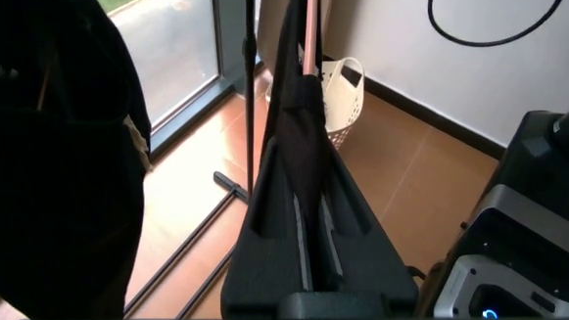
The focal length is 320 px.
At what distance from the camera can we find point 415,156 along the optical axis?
156.0 centimetres

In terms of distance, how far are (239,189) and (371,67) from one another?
0.877 metres

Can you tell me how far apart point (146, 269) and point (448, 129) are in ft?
5.016

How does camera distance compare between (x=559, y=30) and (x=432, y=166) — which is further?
(x=432, y=166)

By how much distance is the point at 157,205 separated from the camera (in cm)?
131.6

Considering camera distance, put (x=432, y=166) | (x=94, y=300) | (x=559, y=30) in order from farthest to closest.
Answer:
(x=432, y=166)
(x=559, y=30)
(x=94, y=300)

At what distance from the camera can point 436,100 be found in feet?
5.127

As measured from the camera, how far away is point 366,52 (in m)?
1.522

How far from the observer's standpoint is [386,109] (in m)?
1.692

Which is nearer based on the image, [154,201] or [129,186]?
[129,186]

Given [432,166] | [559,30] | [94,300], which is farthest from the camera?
[432,166]

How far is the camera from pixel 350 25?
4.770 feet

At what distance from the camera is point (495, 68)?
1.322 metres

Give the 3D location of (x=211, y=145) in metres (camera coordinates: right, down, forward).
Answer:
(-0.347, -0.070, 1.496)

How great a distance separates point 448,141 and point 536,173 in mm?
1214

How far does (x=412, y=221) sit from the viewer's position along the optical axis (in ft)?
4.539

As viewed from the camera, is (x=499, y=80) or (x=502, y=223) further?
(x=499, y=80)

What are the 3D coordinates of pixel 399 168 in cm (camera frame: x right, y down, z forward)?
(53.5, 4.1, 151.1)

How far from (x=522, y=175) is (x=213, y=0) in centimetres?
103.9

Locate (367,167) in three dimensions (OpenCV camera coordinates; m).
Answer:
(0.385, 0.036, 1.498)

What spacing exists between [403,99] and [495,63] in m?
0.418

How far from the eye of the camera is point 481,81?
54.69 inches

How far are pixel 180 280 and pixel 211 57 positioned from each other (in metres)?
0.902
